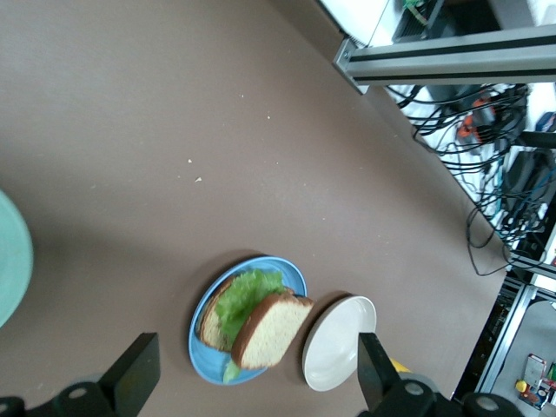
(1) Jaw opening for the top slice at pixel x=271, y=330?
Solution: 11.9 centimeters
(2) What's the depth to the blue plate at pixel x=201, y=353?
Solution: 46.4 centimeters
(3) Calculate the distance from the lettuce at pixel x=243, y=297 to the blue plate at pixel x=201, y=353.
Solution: 9.8 centimeters
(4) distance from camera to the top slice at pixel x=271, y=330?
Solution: 46.3 centimeters
